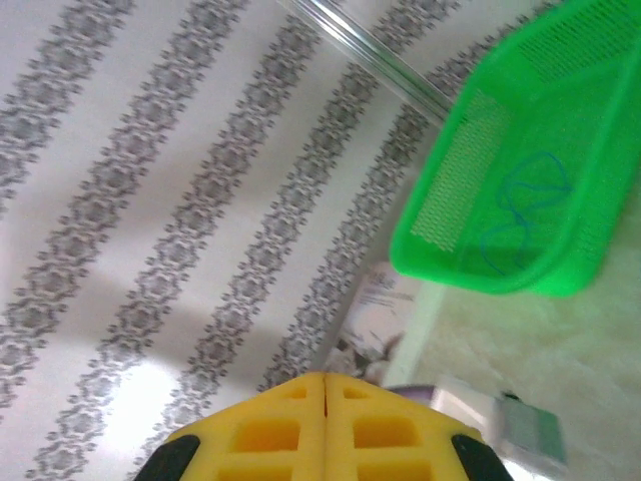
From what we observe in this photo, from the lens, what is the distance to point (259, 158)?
26.75 inches

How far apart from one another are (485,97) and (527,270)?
35.1 cm

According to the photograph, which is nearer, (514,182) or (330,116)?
(514,182)

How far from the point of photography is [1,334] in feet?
1.833

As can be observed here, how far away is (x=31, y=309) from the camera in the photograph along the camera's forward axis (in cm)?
57.0

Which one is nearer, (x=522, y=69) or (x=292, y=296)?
(x=522, y=69)

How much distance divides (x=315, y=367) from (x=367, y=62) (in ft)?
1.862

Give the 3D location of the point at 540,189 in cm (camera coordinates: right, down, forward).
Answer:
(27.3, -6.8, 48.7)

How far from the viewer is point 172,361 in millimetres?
644

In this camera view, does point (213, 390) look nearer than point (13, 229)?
No

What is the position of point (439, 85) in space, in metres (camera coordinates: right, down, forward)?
(0.225, -0.301, 0.743)

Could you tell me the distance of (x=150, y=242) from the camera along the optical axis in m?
0.624

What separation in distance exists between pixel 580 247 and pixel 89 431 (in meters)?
0.705

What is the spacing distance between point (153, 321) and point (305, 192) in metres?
0.335

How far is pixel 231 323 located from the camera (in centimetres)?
67.6

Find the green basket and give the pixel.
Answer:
[521,272]

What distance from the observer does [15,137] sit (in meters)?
0.553

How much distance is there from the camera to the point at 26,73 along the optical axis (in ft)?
1.814
